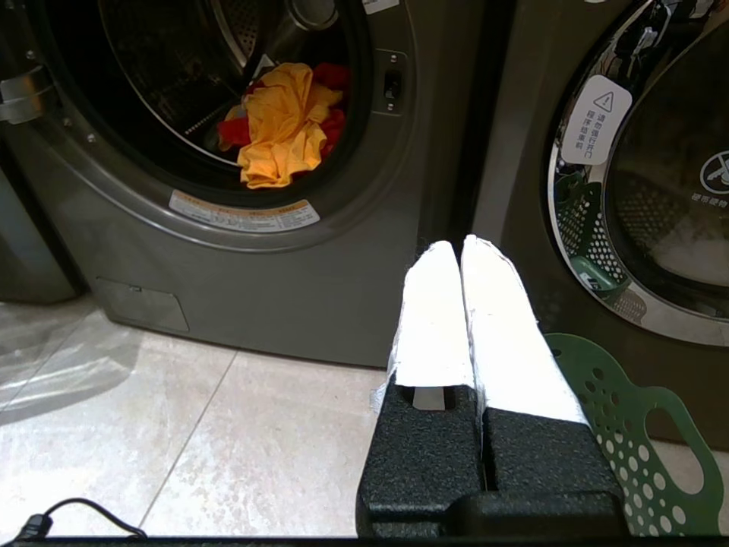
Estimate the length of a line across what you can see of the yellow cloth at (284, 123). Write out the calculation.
Physical size ≈ 20.1 cm
Edges: (264, 187), (303, 64)
Apparent size = √((303 − 264)² + (187 − 64)²) = 129 px
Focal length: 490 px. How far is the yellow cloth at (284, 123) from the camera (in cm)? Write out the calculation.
Distance = focal length × physical size ÷ apparent size = 490 × 20.1 ÷ 129 = 76.3 cm
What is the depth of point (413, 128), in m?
0.616
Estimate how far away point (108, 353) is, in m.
0.957
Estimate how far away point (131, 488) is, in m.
0.784
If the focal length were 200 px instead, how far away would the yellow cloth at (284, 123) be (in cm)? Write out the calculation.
Distance = focal length × physical size ÷ apparent size = 200 × 20.1 ÷ 129 = 31.2 cm
